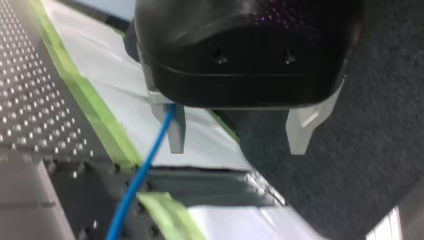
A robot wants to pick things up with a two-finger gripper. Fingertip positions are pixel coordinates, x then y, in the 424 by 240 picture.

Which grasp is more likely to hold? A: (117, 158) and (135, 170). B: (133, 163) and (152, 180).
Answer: B

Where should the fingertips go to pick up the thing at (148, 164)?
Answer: [[129, 165], [153, 179]]

